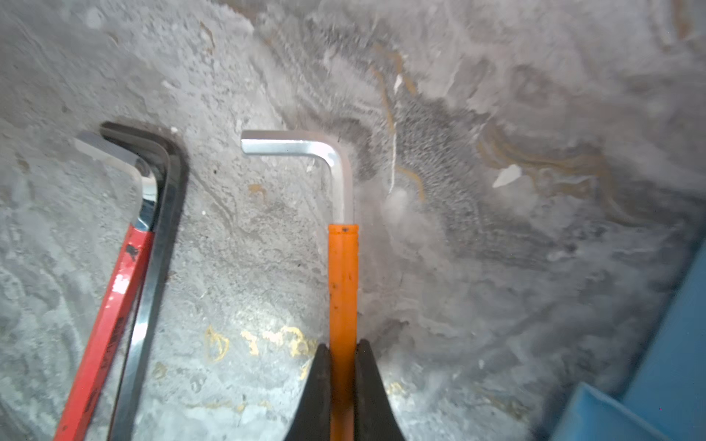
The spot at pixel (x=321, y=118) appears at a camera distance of 4.6 in.
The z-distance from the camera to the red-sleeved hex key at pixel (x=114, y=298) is 4.6 in.
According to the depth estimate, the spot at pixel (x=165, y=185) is 4.8 in from the camera.
